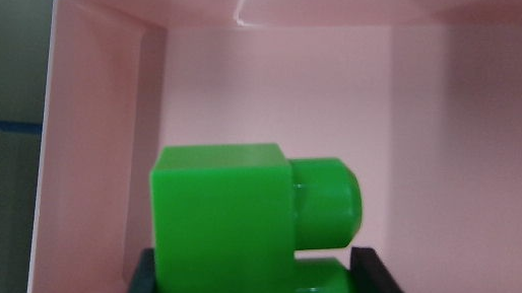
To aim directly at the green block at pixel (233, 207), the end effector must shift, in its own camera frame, up.
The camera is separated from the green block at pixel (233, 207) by 0.127 meters.
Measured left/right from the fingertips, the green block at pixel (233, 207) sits 0.009 meters to the left.
